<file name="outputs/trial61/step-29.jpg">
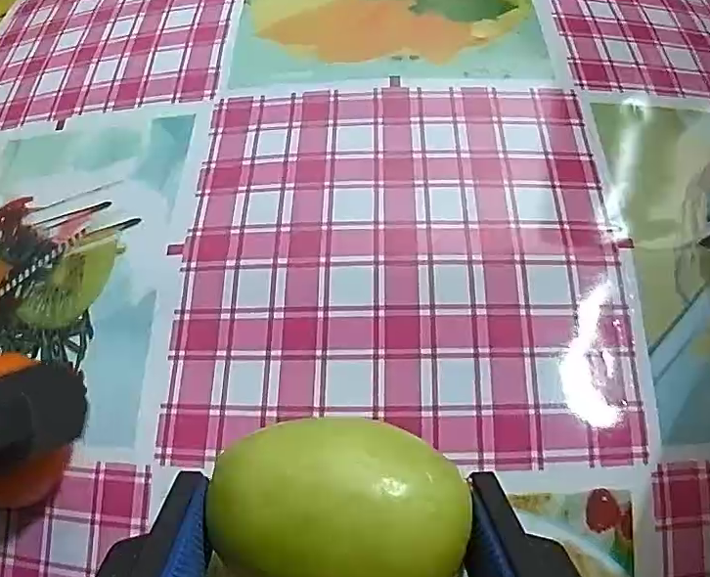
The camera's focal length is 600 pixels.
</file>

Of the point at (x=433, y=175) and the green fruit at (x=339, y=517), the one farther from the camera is the point at (x=433, y=175).
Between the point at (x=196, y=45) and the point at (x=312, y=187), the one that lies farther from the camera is the point at (x=196, y=45).
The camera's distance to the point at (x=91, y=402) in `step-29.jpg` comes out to 14.9 cm.
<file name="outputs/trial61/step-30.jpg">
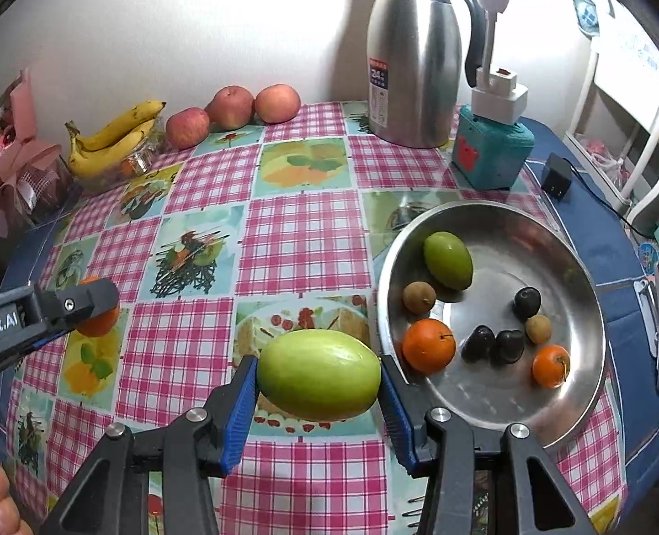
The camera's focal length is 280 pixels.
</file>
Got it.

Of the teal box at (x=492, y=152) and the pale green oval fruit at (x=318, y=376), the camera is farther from the teal box.
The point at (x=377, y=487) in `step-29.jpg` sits 9.7 cm from the camera.
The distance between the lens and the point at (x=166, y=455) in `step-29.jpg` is 14.1 cm.
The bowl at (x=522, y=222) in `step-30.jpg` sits 23.8 cm from the camera.
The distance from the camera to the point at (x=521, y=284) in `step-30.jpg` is 23.1 cm.
